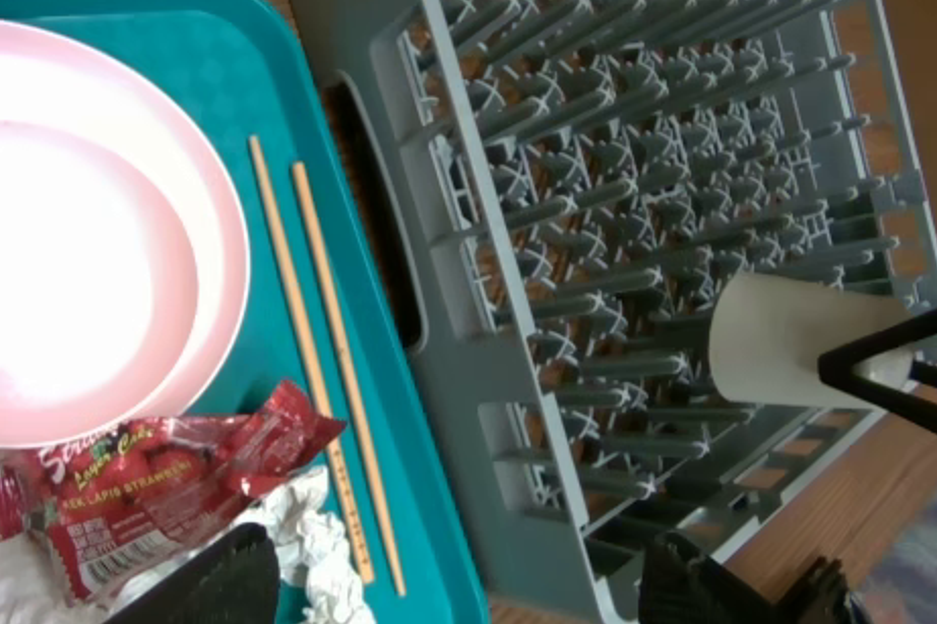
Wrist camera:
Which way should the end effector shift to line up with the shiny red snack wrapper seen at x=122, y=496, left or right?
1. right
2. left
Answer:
2. left
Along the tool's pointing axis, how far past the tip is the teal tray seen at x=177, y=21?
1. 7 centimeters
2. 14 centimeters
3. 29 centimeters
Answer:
3. 29 centimeters
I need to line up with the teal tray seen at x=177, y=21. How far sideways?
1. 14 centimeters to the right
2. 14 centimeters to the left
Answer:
2. 14 centimeters to the left
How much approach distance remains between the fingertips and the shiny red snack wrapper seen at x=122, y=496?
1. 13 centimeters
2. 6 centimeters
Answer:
1. 13 centimeters
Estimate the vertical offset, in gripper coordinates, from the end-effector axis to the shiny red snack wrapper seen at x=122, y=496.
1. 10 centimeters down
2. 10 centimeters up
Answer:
1. 10 centimeters down
